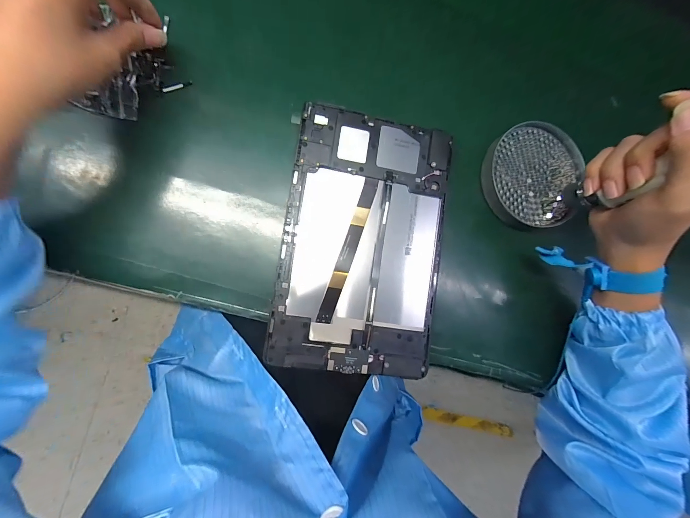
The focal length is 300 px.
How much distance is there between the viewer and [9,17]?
0.534 ft

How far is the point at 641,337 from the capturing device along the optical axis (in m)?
0.253

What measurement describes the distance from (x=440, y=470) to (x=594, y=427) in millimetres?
880

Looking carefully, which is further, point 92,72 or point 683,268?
point 683,268

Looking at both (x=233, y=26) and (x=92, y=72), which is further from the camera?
(x=233, y=26)

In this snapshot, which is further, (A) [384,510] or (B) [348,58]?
(B) [348,58]

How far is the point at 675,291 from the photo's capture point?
66.7 cm

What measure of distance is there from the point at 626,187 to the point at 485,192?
11.4 centimetres

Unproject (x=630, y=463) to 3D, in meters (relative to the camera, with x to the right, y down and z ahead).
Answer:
(0.250, 0.179, 0.261)

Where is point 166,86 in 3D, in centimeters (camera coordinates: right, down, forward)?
(-16.5, -16.0, 27.6)

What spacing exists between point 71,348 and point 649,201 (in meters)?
1.311

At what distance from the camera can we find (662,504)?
0.256m

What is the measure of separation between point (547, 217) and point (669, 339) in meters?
0.145

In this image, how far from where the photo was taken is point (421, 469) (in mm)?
273

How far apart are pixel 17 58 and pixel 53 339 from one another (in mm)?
1071

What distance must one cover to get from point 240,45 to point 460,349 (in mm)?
388

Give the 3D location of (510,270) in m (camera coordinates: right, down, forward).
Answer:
(0.196, 0.013, 0.353)

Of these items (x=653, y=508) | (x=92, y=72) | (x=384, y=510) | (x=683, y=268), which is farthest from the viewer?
(x=683, y=268)

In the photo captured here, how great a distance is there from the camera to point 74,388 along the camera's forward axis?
0.923 m

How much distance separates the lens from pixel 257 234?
0.962ft

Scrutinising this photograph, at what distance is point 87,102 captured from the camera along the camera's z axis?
0.261 m

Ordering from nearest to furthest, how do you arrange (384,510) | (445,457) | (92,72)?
(92,72) < (384,510) < (445,457)

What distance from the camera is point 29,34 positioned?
0.169m
